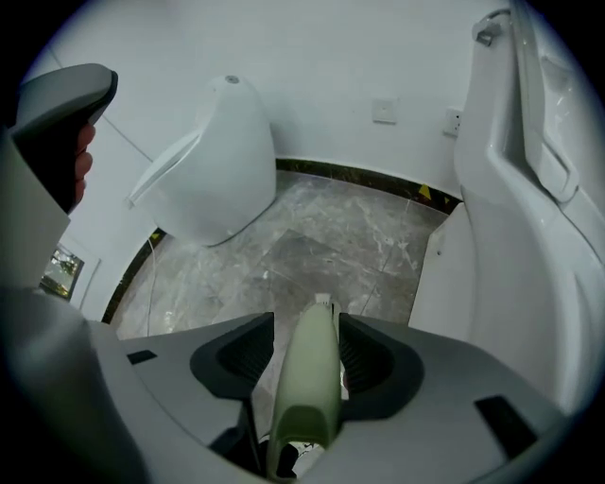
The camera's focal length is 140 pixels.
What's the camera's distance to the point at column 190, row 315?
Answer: Estimated at 47.4 cm.
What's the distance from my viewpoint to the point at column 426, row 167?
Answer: Somewhere near 39.5 cm.
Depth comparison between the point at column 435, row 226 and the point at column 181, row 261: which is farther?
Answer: The more distant is the point at column 181, row 261.
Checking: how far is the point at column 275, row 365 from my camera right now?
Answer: Maybe 34.1 cm.
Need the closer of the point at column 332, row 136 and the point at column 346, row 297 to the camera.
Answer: Going with the point at column 346, row 297.
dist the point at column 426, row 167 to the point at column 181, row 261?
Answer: Best guess: 125.2 cm.
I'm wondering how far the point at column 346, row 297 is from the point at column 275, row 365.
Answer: They're about 30.0 cm apart.
